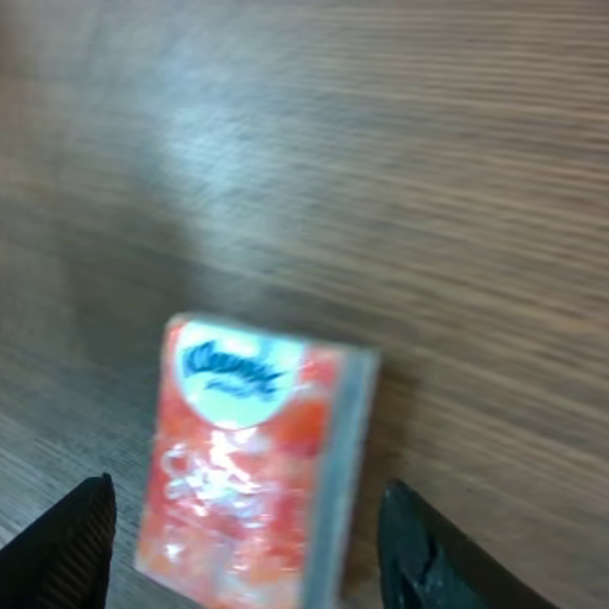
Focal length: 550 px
### With 8 centimetres more along my pointing direction, would I still be short of the crinkled red snack packet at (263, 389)? Return a boolean.
False

